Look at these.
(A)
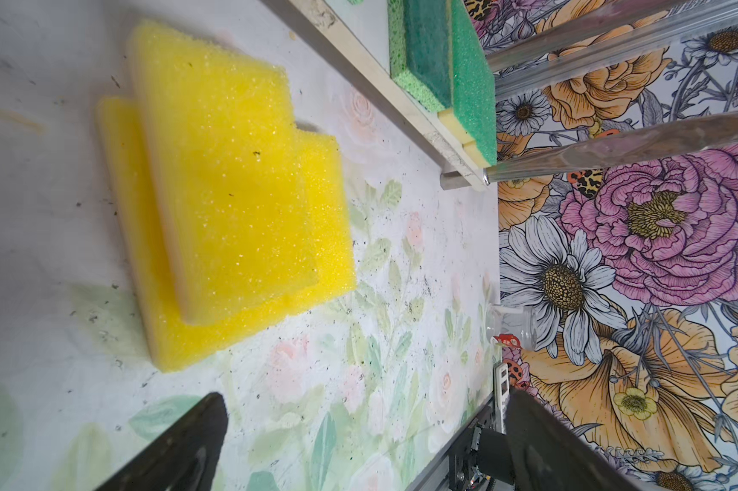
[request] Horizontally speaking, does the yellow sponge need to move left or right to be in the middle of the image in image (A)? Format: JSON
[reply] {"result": "right"}
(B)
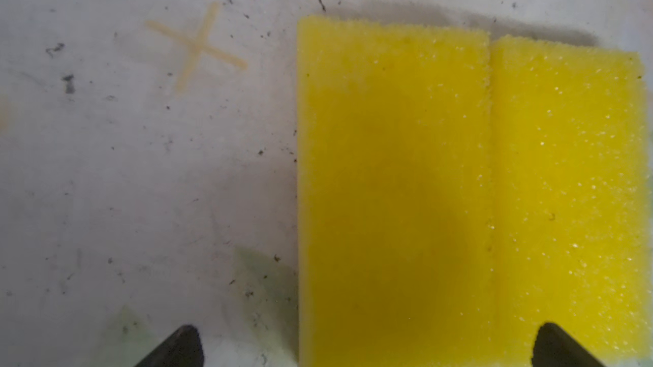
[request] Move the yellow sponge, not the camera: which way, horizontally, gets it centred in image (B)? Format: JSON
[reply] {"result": "left"}
